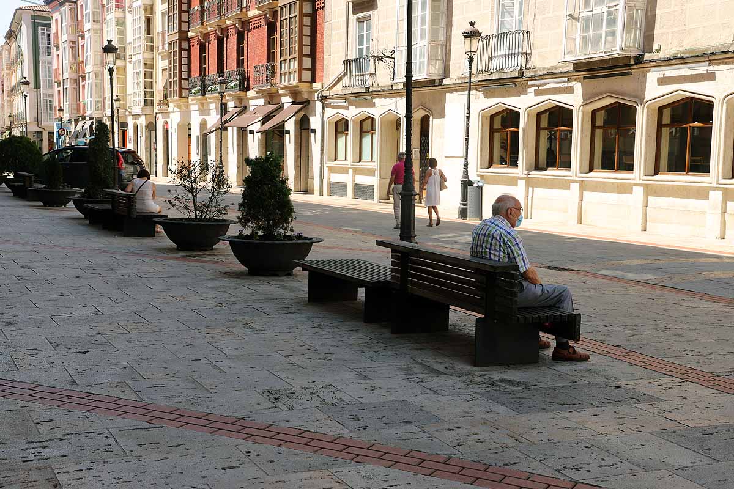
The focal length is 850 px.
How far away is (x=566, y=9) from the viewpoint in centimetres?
2050

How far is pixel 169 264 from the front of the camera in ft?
39.5

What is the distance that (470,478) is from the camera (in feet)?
14.0

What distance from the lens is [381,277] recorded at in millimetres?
8133

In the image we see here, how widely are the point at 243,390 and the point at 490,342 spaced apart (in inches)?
77.7

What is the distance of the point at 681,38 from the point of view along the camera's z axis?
17953 millimetres

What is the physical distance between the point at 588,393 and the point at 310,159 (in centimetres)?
2922

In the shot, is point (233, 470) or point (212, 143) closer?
point (233, 470)

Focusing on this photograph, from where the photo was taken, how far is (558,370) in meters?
6.57

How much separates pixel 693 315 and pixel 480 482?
5.55m

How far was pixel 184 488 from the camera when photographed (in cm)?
405

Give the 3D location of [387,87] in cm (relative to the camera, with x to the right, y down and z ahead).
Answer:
(68, -523, 2827)

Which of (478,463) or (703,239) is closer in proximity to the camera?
(478,463)

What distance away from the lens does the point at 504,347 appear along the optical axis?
21.8ft

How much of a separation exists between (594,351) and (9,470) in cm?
475

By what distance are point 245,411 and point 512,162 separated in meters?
19.4

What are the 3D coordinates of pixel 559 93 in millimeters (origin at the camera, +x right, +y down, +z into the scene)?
(4863, -3800, 21469)

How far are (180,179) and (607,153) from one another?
1094 cm

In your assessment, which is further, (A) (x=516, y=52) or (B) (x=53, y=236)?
(A) (x=516, y=52)

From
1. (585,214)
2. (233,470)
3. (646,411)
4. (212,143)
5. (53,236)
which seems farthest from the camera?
(212,143)

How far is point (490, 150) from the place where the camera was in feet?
81.2

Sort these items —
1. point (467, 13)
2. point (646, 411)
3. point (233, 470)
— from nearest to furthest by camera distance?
point (233, 470), point (646, 411), point (467, 13)

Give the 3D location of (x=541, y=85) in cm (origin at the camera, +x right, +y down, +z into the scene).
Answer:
(449, -409, 2197)
